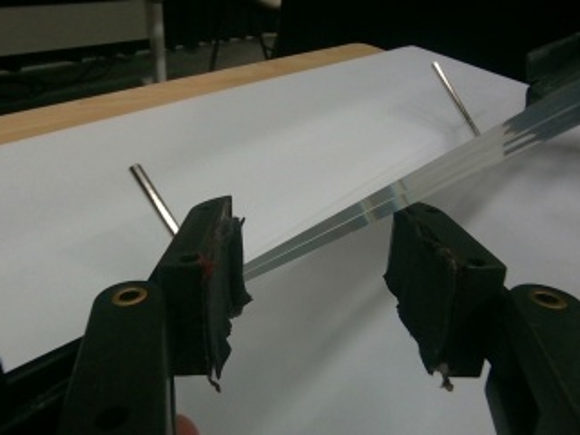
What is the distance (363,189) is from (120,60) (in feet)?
7.400

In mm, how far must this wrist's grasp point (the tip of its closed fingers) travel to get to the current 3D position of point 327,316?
89

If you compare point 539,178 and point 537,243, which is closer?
point 537,243

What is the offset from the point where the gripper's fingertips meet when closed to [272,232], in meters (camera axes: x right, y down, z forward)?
(-0.016, 0.002, 0.120)

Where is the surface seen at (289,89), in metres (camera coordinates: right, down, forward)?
(-0.001, -0.134, 0.413)

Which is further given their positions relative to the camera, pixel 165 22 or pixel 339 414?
pixel 165 22

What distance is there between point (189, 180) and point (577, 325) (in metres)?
0.234

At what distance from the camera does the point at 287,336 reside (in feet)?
0.593

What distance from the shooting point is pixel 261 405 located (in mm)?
154

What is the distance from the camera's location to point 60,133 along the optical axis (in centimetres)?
28.8

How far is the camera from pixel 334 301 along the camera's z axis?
0.200 metres

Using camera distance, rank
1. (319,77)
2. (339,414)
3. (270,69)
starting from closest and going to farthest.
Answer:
(339,414), (319,77), (270,69)

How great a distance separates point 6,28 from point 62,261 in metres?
1.637

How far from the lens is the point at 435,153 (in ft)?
1.130

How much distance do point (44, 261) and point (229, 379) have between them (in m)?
0.112

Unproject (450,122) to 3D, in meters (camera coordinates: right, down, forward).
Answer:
(0.161, -0.096, 0.401)

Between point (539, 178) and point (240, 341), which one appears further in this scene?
point (539, 178)

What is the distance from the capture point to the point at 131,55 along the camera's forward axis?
220.6 centimetres

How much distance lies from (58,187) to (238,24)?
2632 mm

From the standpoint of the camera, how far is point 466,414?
0.164m

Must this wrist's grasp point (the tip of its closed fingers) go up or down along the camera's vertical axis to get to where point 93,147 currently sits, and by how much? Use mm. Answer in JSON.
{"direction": "up", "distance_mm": 58}

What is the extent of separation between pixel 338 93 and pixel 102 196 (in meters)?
0.275

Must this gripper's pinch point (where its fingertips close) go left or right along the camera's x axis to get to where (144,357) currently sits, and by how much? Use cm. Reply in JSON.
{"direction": "left", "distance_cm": 2.7}

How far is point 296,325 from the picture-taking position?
0.186 meters

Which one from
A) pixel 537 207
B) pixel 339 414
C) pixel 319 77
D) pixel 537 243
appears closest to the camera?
pixel 339 414

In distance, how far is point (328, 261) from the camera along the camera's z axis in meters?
0.222

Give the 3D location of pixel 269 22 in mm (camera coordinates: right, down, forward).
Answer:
(-139, -1281, 2574)
